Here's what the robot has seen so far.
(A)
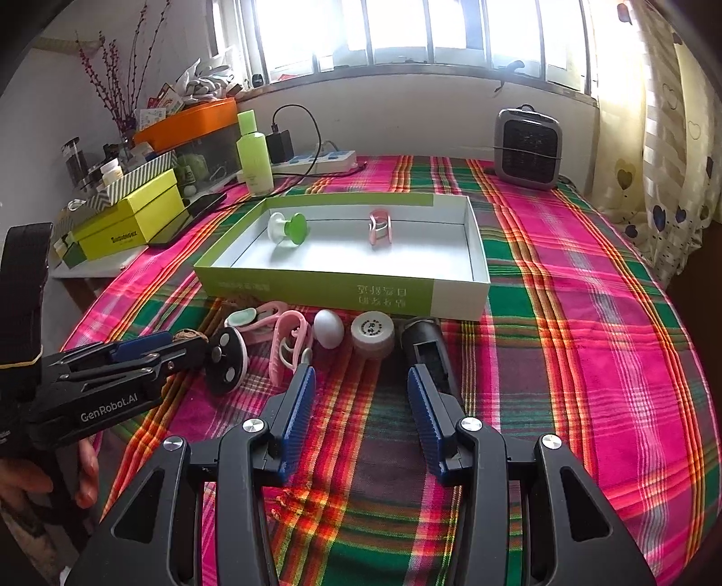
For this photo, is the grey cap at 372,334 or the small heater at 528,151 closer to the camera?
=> The grey cap
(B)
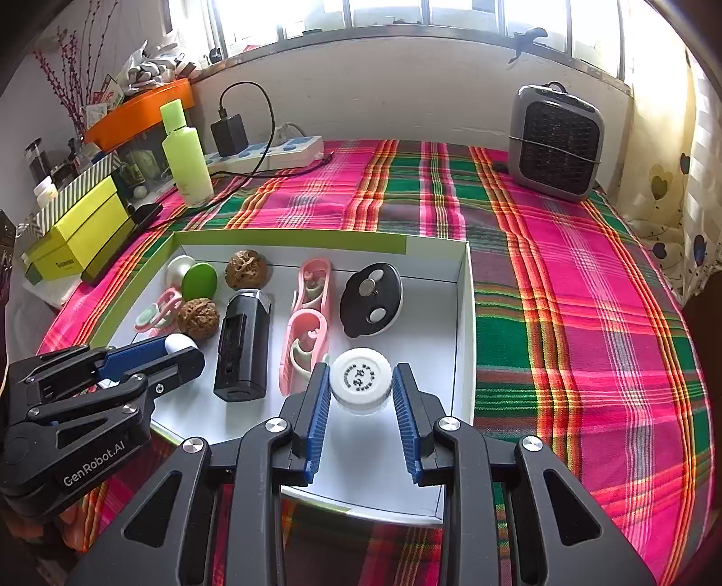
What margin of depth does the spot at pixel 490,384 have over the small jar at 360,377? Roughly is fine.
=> Around 2 cm
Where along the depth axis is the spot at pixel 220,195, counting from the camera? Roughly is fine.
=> Around 33 cm
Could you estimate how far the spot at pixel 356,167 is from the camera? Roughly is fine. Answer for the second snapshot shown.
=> Around 33 cm
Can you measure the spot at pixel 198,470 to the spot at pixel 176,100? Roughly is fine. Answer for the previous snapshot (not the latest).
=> Around 72 cm
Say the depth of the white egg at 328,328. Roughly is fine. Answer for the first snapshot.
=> Around 17 cm
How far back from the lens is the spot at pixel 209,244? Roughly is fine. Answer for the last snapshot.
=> Around 21 cm
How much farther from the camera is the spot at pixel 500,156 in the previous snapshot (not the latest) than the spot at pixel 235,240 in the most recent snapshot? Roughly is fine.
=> 17 cm
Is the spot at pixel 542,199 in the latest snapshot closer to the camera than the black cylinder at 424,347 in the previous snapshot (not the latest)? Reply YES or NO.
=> NO
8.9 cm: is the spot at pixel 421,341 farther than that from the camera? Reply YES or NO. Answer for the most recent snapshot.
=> YES
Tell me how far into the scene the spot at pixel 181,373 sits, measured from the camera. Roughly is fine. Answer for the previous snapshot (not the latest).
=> Around 18 cm
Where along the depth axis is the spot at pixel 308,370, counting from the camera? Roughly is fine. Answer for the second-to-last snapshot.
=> Around 11 cm
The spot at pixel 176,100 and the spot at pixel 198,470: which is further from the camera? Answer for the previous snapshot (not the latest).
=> The spot at pixel 176,100
